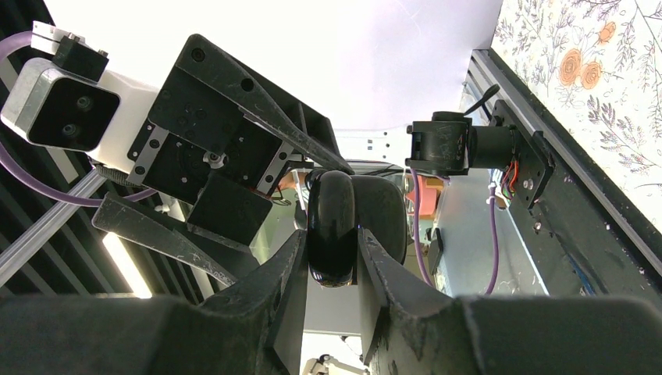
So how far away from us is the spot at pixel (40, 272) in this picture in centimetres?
198.3 cm
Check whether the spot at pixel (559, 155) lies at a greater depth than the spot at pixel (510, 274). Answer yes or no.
no
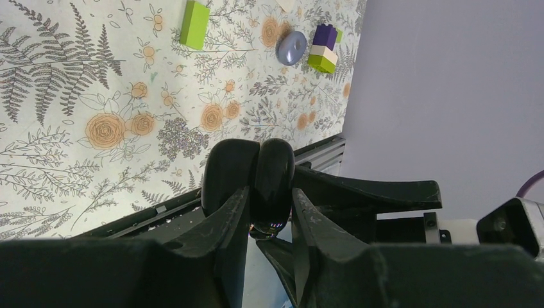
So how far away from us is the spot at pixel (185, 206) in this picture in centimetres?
42.0 cm
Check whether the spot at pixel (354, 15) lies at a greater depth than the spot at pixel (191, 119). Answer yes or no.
yes
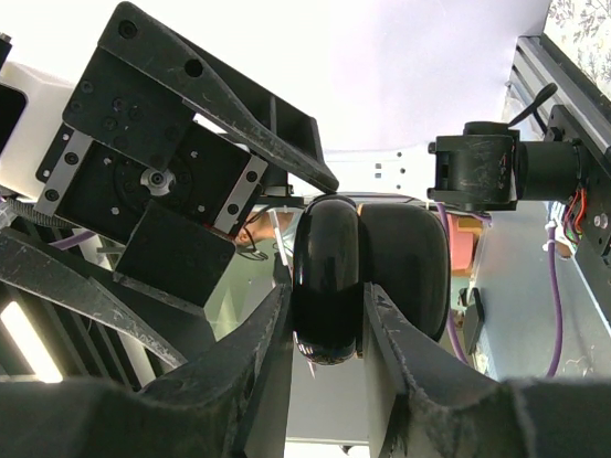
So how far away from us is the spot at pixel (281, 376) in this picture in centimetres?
10.8 cm
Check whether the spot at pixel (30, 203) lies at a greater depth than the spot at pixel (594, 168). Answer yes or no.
no
